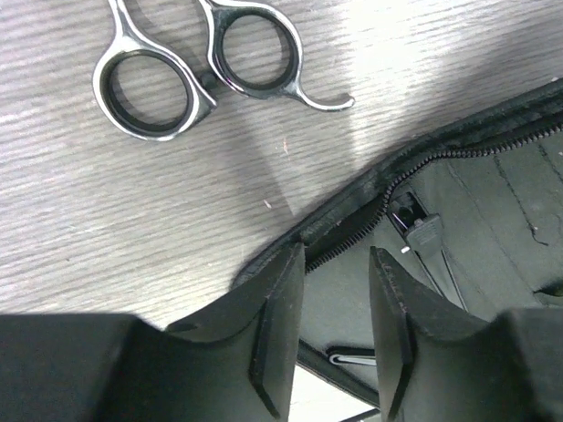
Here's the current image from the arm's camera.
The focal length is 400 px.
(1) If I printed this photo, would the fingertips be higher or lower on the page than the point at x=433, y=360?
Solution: Higher.
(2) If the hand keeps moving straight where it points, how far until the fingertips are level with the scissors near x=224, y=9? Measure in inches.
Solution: 0.8 inches.
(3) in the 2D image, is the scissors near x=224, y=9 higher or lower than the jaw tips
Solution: Higher.
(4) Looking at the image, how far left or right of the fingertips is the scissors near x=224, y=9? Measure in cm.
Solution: 2.7 centimetres to the left.
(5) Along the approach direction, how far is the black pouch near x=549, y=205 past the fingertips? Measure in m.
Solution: 0.021 metres.
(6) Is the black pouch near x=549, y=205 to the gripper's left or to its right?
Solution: Right.
